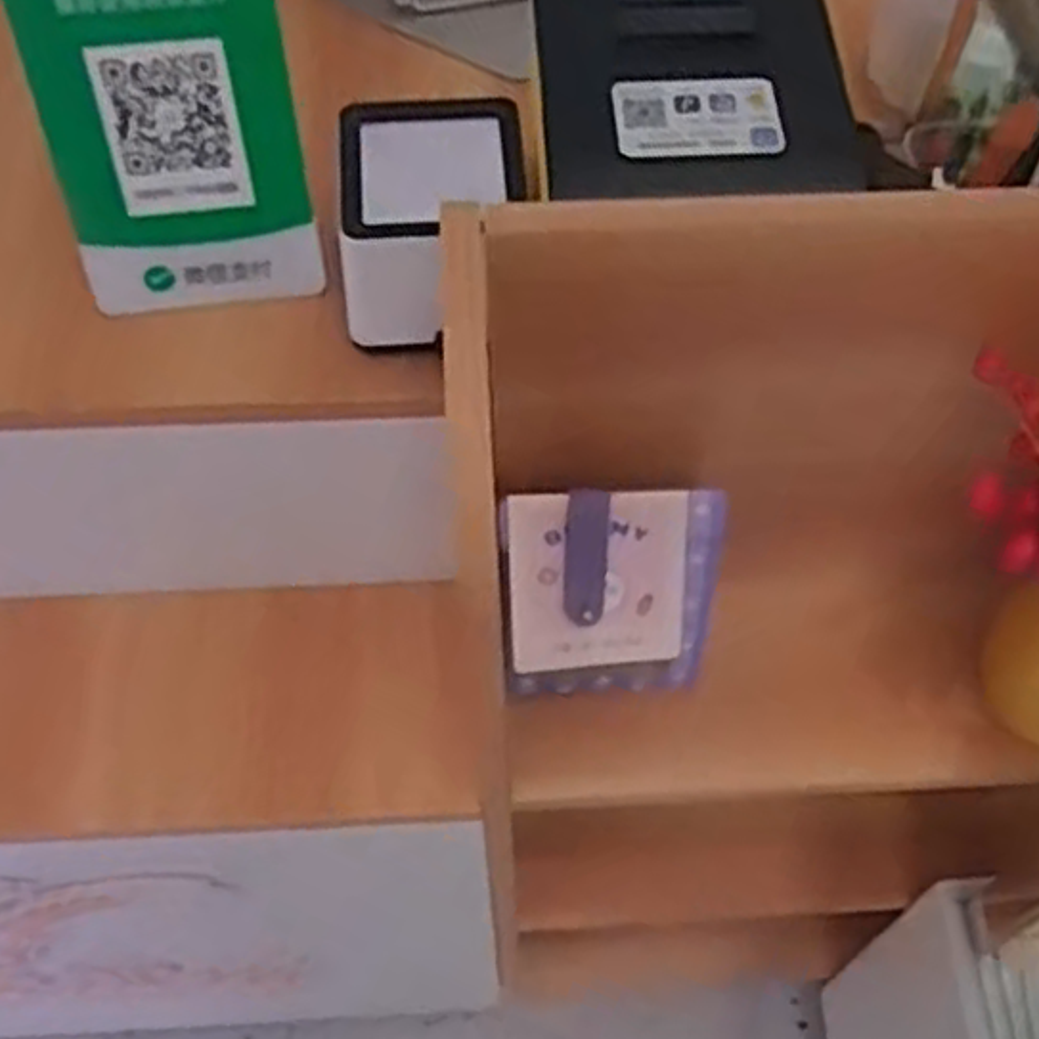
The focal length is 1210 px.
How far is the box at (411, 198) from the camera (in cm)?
59.1
